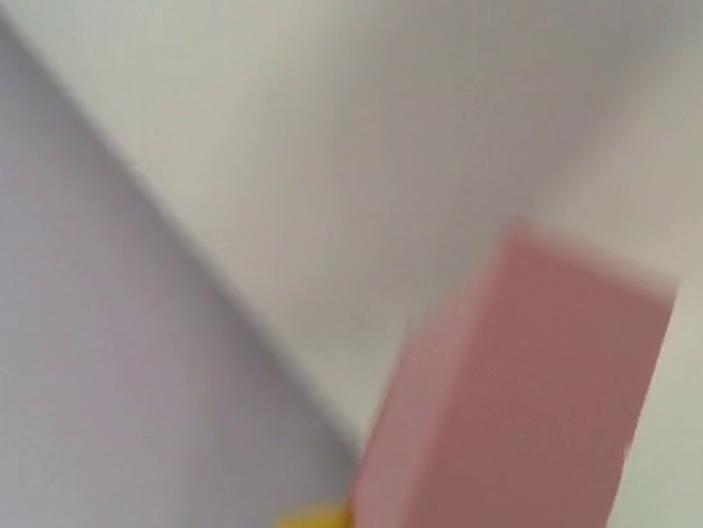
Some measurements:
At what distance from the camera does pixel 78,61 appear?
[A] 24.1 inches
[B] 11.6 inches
A
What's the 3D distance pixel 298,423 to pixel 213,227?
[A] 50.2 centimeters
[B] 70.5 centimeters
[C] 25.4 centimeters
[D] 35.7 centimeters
C
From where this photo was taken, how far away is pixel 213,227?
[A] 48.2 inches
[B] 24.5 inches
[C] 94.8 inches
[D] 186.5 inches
B
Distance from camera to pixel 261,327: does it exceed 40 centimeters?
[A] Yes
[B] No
A
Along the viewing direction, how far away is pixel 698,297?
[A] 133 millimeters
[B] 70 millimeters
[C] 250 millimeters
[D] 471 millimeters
C
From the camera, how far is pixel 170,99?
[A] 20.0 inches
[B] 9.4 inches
A
